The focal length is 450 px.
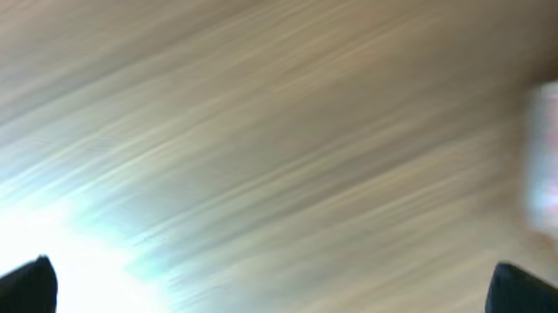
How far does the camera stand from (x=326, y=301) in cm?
26.7

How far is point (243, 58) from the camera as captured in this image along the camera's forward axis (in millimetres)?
272

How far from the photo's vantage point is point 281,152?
0.885 feet

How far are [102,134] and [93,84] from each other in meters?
0.033

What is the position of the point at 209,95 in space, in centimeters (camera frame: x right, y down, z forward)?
(-4.3, -3.8, 27.6)

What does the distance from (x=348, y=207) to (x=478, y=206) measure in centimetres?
7.2

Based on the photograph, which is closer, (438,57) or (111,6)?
(438,57)

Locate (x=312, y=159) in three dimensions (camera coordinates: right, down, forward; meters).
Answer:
(0.020, 0.001, 0.267)

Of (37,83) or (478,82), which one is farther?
(37,83)

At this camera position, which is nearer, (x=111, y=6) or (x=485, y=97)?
(x=485, y=97)

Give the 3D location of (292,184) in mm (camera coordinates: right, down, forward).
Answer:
(8, 16, 269)

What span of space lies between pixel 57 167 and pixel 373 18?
222mm

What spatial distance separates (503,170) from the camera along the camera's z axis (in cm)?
25.1

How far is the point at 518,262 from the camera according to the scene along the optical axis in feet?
0.824

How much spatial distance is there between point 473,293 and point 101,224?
0.738 ft

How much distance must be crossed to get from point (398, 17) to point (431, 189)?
102 mm

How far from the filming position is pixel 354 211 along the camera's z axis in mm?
264

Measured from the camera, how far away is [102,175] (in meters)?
0.287

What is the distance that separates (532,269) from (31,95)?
324mm

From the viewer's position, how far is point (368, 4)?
261mm

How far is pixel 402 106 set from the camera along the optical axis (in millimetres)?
259
